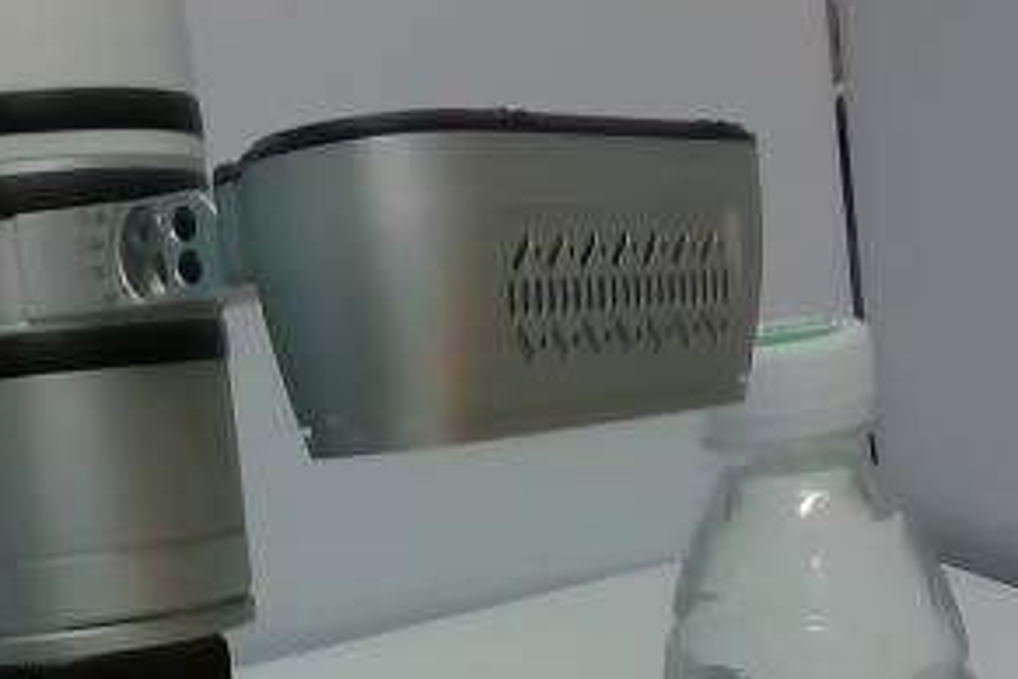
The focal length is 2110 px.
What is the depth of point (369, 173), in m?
0.289
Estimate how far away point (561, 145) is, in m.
0.303
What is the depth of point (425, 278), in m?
0.292
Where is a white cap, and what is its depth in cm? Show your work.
Position in the image: (806, 379)
Endpoints: (781, 322), (796, 440)
Apparent span = √((796 − 781)² + (440 − 322)²) = 119 px
Actual span ≈ 2.2 cm
Depth = focal length × actual span ÷ apparent span = 2110 × 2.2 ÷ 119 = 39.0 cm
